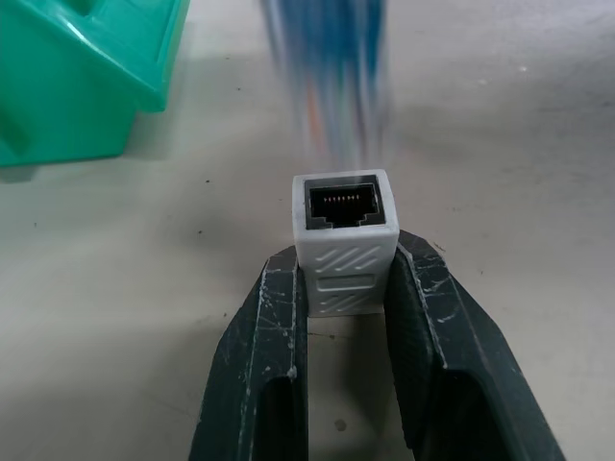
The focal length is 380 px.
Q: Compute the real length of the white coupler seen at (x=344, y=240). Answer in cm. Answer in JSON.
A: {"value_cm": 3.5}
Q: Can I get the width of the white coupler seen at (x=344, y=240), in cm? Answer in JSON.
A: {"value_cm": 2.0}
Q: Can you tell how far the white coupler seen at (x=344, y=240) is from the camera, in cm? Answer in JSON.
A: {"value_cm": 7.7}
